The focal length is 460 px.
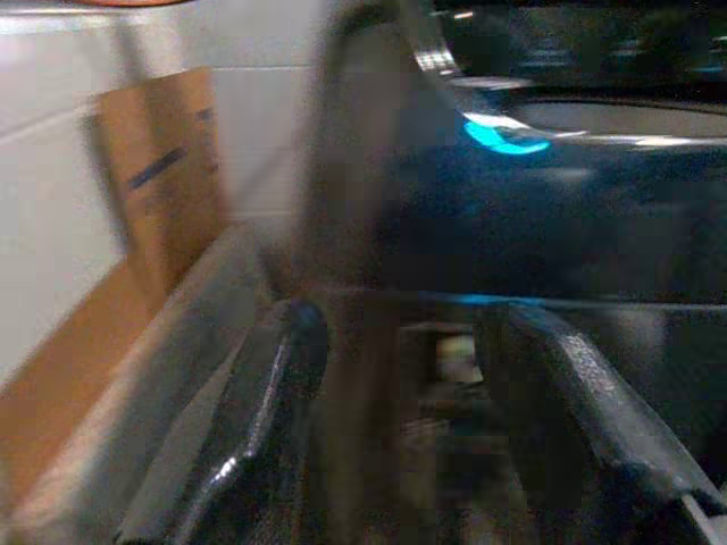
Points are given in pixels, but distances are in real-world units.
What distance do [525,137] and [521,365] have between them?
9.8 cm

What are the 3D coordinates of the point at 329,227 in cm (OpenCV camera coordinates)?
(-1.6, -1.8, 17.6)

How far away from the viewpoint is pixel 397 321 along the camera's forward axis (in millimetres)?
184

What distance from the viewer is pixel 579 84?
58.3 cm

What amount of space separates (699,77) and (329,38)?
23.68 inches

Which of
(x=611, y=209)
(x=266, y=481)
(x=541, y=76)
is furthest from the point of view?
(x=541, y=76)

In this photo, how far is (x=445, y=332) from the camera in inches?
7.24

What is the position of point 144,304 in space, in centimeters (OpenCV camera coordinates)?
(-32.0, 4.4, 64.0)

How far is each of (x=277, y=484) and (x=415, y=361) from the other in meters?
0.133

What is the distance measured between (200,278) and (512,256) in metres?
0.665

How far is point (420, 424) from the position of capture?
21.0cm

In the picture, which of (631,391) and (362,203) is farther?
(362,203)

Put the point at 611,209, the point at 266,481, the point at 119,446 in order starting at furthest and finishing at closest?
the point at 119,446, the point at 611,209, the point at 266,481

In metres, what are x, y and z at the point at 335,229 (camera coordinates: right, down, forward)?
(-0.014, -0.017, 0.175)

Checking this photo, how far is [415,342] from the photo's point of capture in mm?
188

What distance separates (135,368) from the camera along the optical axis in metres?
0.554

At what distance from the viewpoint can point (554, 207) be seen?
0.524 feet

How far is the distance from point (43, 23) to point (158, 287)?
0.348 metres

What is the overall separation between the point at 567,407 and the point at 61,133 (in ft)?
1.987

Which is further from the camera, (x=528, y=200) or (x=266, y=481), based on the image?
(x=528, y=200)

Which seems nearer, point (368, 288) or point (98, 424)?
point (368, 288)

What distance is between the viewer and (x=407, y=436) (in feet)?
0.706

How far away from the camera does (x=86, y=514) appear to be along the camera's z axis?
0.419 m
